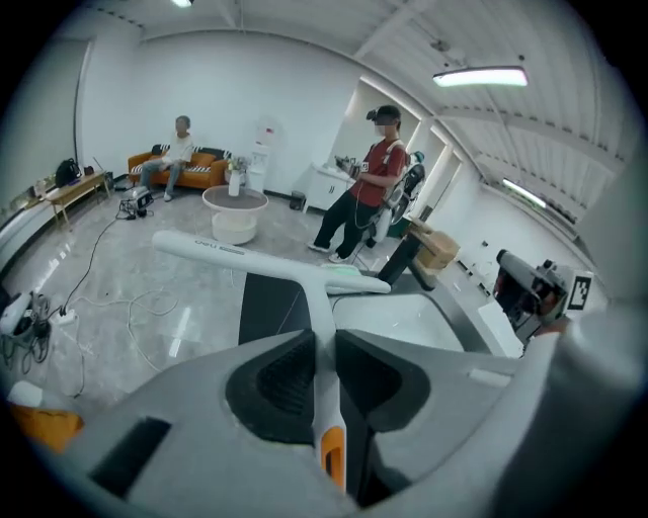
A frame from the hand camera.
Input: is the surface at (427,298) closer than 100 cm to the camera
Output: Yes
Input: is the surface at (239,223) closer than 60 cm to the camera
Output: No
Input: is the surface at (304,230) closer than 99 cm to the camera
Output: No
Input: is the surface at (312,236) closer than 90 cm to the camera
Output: No
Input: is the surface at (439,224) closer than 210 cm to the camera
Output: No
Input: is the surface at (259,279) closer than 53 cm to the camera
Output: Yes
